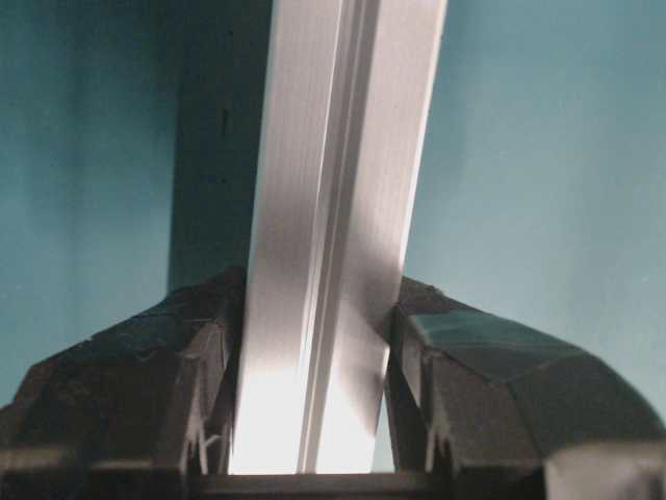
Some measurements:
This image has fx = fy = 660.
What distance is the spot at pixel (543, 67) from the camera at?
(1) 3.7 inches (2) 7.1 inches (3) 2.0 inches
2
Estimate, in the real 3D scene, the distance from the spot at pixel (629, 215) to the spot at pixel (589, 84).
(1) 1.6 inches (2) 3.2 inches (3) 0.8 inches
1
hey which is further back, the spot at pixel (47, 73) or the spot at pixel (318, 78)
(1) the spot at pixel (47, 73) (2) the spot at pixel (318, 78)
1
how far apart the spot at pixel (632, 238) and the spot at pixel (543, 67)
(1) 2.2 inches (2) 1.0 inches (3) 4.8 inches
1
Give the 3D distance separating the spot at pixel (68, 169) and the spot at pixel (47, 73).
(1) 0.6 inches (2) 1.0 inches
2
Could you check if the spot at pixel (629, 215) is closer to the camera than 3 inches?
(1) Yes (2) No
2
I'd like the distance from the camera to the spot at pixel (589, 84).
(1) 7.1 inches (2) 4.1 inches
1
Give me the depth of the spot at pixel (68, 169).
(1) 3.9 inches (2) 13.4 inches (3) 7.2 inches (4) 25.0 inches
3
